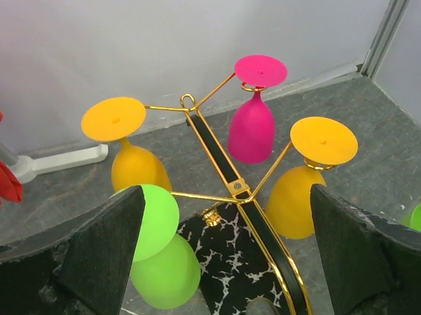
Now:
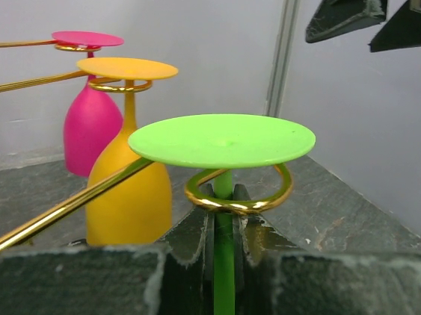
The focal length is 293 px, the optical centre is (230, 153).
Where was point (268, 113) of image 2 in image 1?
[369, 62]
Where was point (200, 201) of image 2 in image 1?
moved
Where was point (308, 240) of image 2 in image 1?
[403, 206]
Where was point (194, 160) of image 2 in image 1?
moved
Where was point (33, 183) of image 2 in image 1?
[181, 141]
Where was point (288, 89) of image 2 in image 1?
[397, 41]
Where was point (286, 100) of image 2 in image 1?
[393, 51]
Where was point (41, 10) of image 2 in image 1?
[188, 3]
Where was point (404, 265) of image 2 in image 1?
on the gripper
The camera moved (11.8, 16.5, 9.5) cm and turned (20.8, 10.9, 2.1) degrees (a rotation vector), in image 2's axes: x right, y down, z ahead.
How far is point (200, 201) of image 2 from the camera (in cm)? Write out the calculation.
Same point in image 1: it moved, so can't triangulate
Depth ≈ 10.7 cm
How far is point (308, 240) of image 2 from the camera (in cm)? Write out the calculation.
Same point in image 1: (403, 206)
Lens distortion: small
Corrected for the turn = (403, 206) rotated by (-20.8, -10.9, -2.1) degrees = (355, 312)
Parallax in y = 312 - 240 = 72 px
Pixels from centre = 312 - 153 = 159 px
Depth = (focal length * move down - pixels from centre * move ahead) / parallax = (293 * 16.5 - 159 * 9.5) / 72 = (4834.5 - 1510.5) / 72 = 3324 / 72 = 46.2 cm
